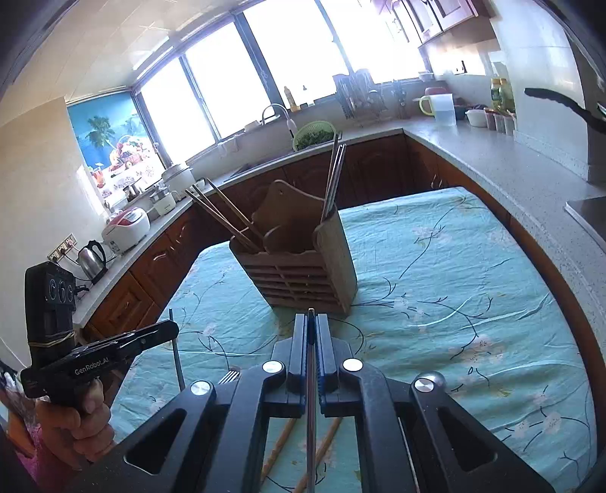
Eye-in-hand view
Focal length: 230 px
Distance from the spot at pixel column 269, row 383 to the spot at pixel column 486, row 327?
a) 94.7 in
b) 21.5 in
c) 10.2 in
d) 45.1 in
c) 10.2 in
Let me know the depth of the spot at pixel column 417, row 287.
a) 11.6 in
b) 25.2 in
a) 11.6 in
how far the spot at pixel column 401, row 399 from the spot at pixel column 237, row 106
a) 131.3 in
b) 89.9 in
b) 89.9 in
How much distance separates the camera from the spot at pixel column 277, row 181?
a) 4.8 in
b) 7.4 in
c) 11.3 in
c) 11.3 in
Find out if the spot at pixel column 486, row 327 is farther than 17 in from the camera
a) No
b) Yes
a) No
